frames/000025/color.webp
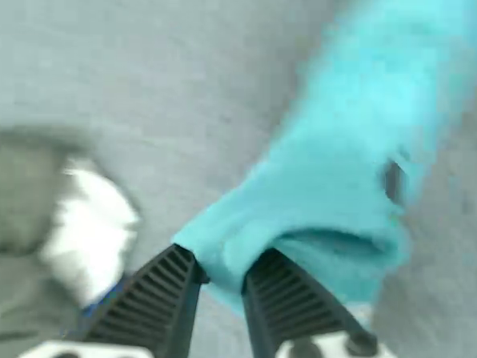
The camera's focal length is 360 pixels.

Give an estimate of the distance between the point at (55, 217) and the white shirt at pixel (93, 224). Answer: approx. 3.0 centimeters
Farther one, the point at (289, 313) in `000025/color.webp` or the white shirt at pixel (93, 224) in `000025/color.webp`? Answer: the white shirt at pixel (93, 224) in `000025/color.webp`
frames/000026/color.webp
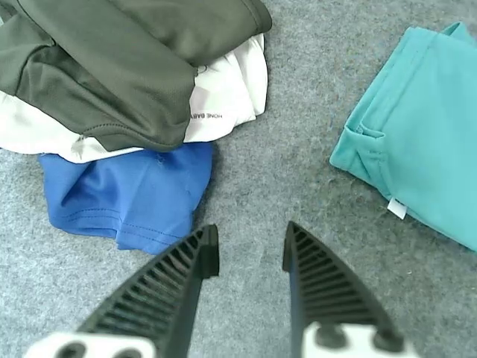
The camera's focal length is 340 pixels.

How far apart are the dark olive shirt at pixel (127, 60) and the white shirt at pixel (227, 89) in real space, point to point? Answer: approx. 8.0 centimeters
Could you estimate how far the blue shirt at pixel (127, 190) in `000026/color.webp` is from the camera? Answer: approx. 25.3 centimeters
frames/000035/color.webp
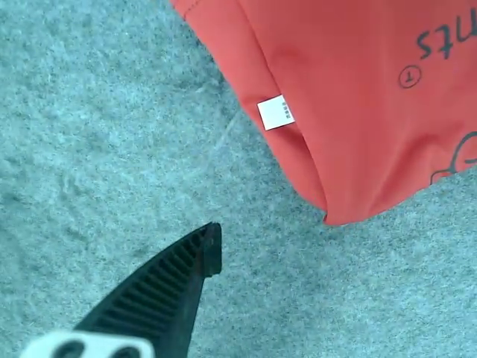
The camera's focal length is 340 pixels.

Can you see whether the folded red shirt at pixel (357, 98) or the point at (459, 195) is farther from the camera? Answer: the point at (459, 195)
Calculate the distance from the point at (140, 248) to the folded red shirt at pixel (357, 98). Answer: approx. 16.7 centimeters
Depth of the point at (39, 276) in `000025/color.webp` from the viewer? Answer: approx. 24.2 centimeters
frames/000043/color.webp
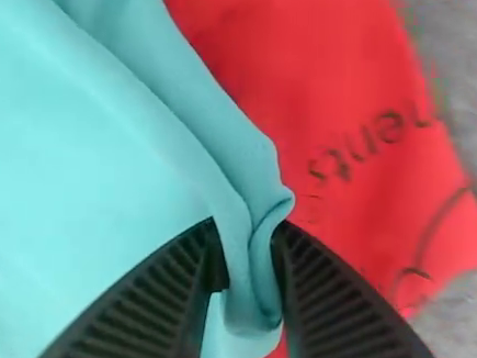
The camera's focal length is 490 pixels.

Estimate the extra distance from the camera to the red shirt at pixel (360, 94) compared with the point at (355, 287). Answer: approx. 8.2 centimeters
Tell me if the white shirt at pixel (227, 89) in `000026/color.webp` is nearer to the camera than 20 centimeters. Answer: no
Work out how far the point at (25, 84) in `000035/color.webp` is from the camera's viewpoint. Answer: approx. 19.2 centimeters
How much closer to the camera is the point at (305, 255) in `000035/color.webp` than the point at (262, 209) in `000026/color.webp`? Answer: 5.3 centimeters
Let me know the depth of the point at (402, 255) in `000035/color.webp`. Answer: approx. 23.0 centimeters
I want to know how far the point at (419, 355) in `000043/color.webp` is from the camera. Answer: approx. 8.4 centimeters
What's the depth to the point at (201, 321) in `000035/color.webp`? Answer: approx. 25.2 centimeters
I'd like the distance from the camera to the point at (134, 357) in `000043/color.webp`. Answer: approx. 8.6 centimeters
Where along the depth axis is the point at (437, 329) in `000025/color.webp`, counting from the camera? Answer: approx. 26.5 centimeters
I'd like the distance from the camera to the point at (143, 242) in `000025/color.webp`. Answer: approx. 30.9 centimeters
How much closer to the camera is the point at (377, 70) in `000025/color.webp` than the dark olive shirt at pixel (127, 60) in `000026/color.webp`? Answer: 7.3 centimeters
